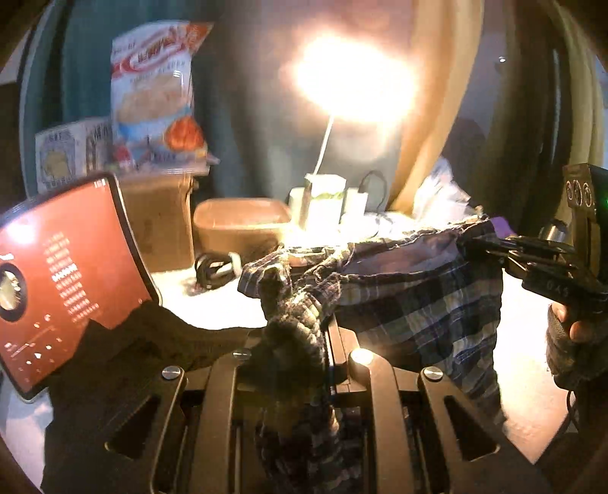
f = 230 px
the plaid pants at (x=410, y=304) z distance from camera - 134 mm
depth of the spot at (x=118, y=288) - 190 mm
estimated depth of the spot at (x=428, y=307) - 134 mm
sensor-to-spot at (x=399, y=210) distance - 550 mm
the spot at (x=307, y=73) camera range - 299 mm
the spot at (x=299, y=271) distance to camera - 119 mm
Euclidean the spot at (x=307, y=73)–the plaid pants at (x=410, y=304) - 364 mm
